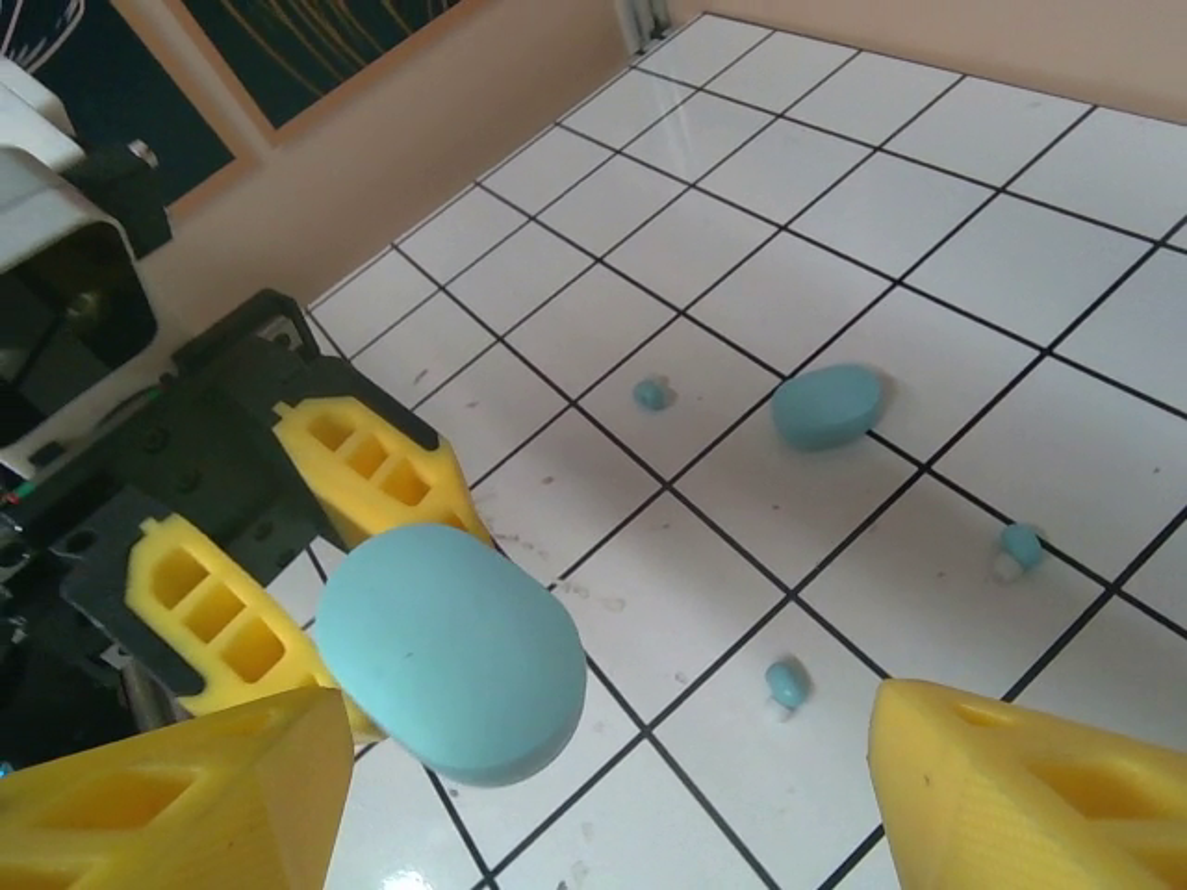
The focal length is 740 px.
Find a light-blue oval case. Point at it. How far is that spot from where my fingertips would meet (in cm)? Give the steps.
Where the fingertips would meet: at (609, 723), depth ≈ 9.3 cm
Light-blue oval case: at (459, 653), depth ≈ 13.8 cm
Forward = object depth - fingertip depth = 13.8 - 9.3 = 4.5 cm
Right of the fingertips ≈ -2.7 cm
Down from the fingertips ≈ 0.3 cm
Straight-line distance = sqrt(forward^2 + right^2 + down^2) = sqrt(4.5^2 + (-2.7)^2 + 0.3^2) = 5.3 cm
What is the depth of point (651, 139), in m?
0.646
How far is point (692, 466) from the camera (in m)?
0.437
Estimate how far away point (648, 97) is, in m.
0.688
